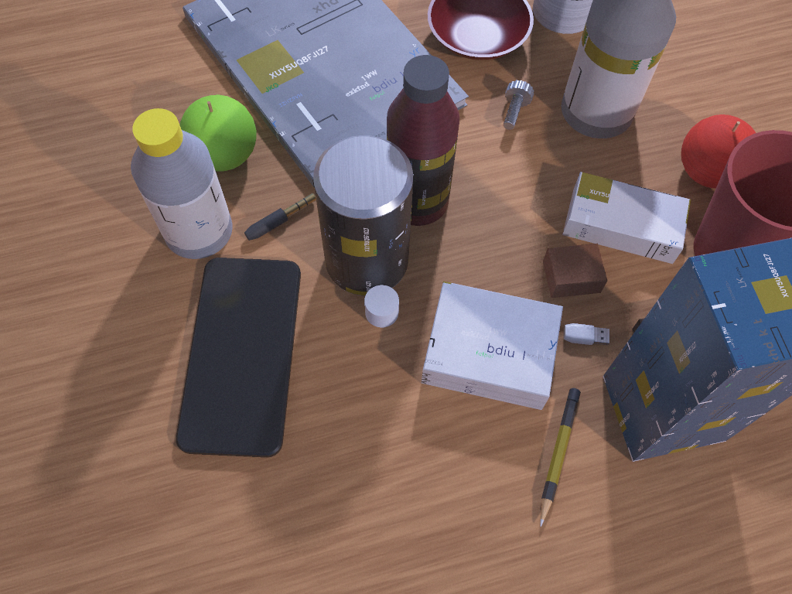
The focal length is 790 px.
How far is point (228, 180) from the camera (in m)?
0.658
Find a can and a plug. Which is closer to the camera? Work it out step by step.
Can: at (364, 212), depth ~ 50.5 cm
Plug: at (586, 334), depth ~ 59.2 cm
Comparison: 50.5 < 59.2
Closer to the camera: can
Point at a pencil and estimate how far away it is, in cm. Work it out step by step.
Location: (559, 452)
Edges: (540, 526), (575, 388)
Size in the image = sqrt((575 - 540)**2 + (526 - 388)**2) = 142 px
Physical size ~ 10.2 cm
Distance from the camera = focal length * physical size / size in the image = 790 * 10.2 / 142 = 56.7 cm
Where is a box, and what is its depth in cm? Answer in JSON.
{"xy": [708, 353], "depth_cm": 41.9}
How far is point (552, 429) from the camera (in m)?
0.569
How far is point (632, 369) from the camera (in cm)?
52.7
